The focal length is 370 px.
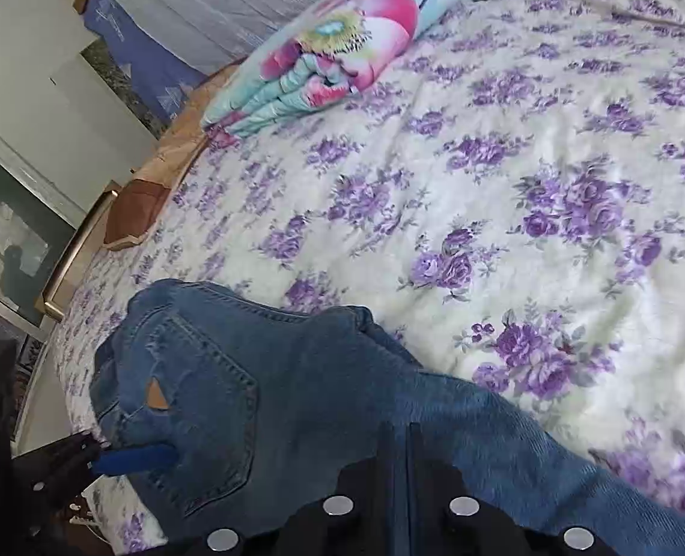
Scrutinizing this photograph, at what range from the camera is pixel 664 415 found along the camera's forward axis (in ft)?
0.288

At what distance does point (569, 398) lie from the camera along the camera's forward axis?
4.58 inches

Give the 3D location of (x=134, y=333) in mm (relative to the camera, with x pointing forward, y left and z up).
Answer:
(256, 164, -36)

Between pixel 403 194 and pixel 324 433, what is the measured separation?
0.562 feet

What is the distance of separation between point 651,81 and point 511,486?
31.0 cm

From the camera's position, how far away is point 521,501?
91 millimetres

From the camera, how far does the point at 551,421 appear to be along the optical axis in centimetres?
11.7

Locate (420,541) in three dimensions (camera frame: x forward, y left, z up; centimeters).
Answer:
(6.0, -1.4, -5.3)

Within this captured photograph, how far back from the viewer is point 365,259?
0.241 m

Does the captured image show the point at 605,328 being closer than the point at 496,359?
Yes

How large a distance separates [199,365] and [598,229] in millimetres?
252

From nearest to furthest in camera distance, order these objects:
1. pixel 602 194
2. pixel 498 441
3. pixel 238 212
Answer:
pixel 498 441
pixel 602 194
pixel 238 212

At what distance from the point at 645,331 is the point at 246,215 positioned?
0.350 meters

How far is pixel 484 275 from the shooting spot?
0.178m

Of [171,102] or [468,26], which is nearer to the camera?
[468,26]

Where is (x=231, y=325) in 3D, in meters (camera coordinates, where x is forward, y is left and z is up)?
(0.243, 0.076, -0.030)

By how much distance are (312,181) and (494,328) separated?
229 millimetres

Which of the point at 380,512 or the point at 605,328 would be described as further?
the point at 605,328

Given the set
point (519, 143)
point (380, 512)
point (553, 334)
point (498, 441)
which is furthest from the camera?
point (519, 143)

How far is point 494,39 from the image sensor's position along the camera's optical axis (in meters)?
0.354

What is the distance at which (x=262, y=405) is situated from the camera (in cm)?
20.1

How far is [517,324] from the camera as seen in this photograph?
0.152 metres

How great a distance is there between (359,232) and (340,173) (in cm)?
8.7
